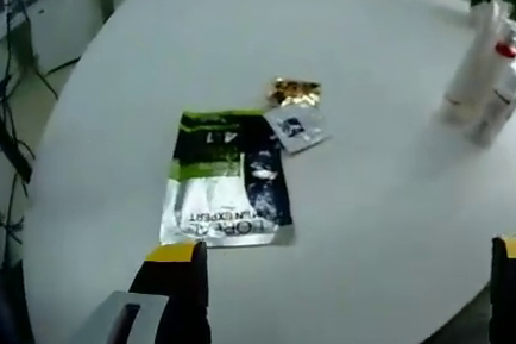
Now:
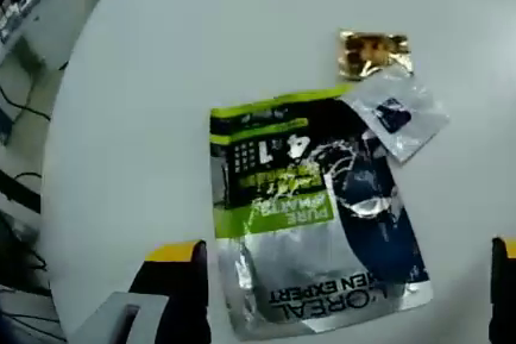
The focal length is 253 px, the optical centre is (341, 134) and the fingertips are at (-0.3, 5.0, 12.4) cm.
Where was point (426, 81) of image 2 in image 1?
[326, 112]
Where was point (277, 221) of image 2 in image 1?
[207, 173]
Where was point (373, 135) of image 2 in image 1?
[276, 136]
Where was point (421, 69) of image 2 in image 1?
[327, 105]
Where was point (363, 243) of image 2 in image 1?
[254, 194]
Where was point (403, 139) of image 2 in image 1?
[295, 141]
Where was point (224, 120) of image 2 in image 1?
[190, 118]
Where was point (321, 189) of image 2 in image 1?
[237, 160]
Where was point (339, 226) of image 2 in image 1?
[242, 182]
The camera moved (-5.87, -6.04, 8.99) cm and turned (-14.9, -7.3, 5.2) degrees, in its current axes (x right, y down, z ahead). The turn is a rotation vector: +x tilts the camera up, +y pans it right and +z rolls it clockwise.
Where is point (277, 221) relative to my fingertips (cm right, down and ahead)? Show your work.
In image 1: (207, 173)
Lens distortion: significant, but it mostly cancels in the depth
Corrected for the turn = (207, 173) rotated by (14.9, 7.3, -5.2) degrees = (248, 116)
Parallax in y = 116 - 221 = -105 px
Pixels from centre = 116 - 134 = -18 px
Depth = (focal length * move down - pixels from centre * move ahead) / parallax = (253 * (-6.04) - (-18) * 8.99) / (-105) = (-1528.12 - (-161.82)) / (-105) = -1366.3 / (-105) = 13.0 cm
Right of the camera ~ -3.5 cm
Down from the camera ~ 4.8 cm
Offset = (right, down, depth) - fingertips = (-3.5, 4.8, 13.0) - (-0.3, 5.0, 12.4) = (-3.2, -0.2, 0.6) cm
Would closing now pinch that exact spot? maybe
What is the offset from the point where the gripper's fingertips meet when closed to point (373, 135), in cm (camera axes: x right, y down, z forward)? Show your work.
In image 1: (276, 136)
Lens distortion: small
Corrected for the turn = (276, 136) rotated by (14.9, 7.3, -5.2) degrees = (306, 74)
Parallax in x = 306 - 373 = -67 px
Pixels from centre = 306 - 341 = -35 px
Depth = (focal length * move right - pixels from centre * move ahead) / parallax = (253 * (-5.87) - (-35) * 8.99) / (-67) = (-1485.11 - (-314.65)) / (-67) = -1170.46 / (-67) = 17.5 cm
Right of the camera = (x - centre x) * depth / focal length = (373 - 341) * 17.5 / 253 = 2.2 cm
Down from the camera = (y - centre y) * depth / focal length = (135 - 134) * 17.5 / 253 = 0.1 cm
Offset = (right, down, depth) - fingertips = (2.2, 0.1, 17.5) - (-0.3, 5.0, 12.4) = (2.5, -4.9, 5.1) cm
Would closing now pinch that exact spot? no
